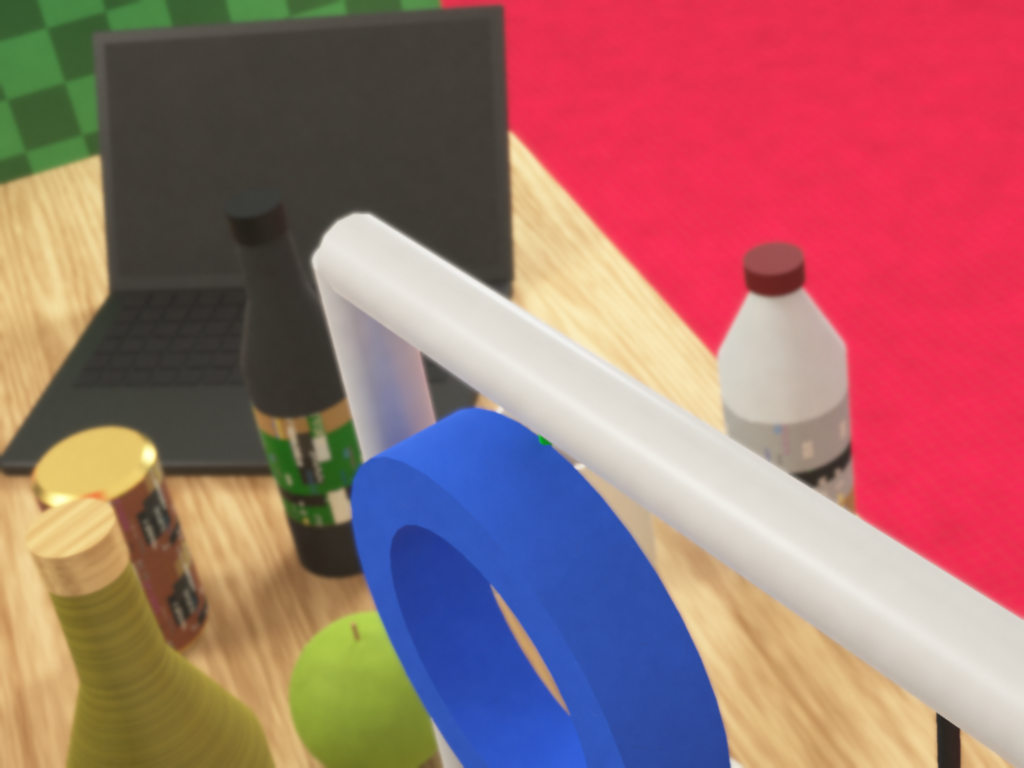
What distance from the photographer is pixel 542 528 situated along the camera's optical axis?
34.7cm

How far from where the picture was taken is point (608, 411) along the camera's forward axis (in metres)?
0.324

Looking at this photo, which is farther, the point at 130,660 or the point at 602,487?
the point at 602,487

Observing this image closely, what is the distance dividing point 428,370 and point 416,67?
22.4 centimetres

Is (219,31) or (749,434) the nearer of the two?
(749,434)

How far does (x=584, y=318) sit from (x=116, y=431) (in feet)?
1.186

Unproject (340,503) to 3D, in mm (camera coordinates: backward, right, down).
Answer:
(-971, -95, 66)

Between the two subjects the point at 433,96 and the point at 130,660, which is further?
the point at 433,96

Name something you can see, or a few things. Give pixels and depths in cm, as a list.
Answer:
- laptop (302, 135): 123.9 cm

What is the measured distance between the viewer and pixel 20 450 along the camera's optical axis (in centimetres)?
113.7

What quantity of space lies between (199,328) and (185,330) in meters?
0.010

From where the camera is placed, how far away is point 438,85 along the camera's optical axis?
1211 millimetres

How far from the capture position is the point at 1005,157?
2634 mm

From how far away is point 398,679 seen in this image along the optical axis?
831mm

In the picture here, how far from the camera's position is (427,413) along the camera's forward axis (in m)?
0.425

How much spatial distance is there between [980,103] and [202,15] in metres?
1.652

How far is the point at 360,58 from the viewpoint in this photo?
4.011ft

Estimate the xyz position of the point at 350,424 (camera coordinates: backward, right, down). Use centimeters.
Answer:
(-95.3, -8.8, 2.2)
